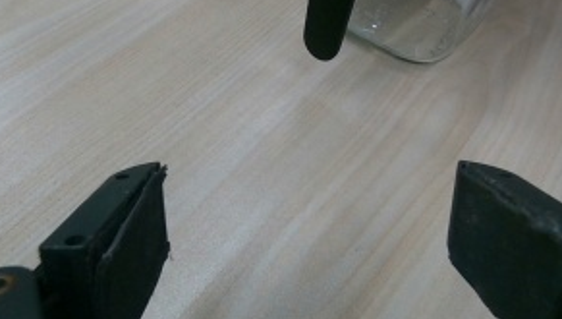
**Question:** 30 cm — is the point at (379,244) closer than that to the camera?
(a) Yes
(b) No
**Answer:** (a) Yes

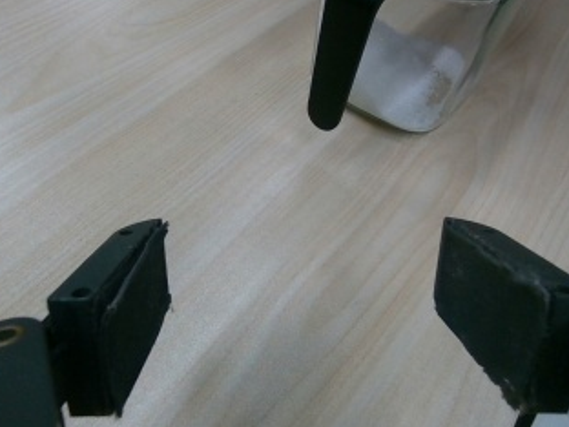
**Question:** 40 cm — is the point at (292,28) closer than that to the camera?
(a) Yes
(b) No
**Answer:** (a) Yes

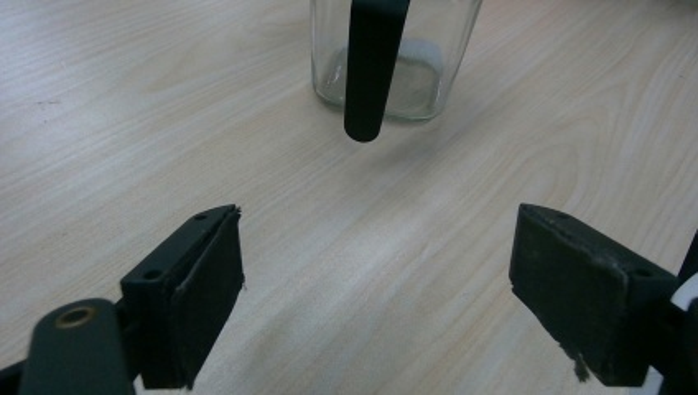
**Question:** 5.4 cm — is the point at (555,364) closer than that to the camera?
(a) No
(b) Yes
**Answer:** (a) No

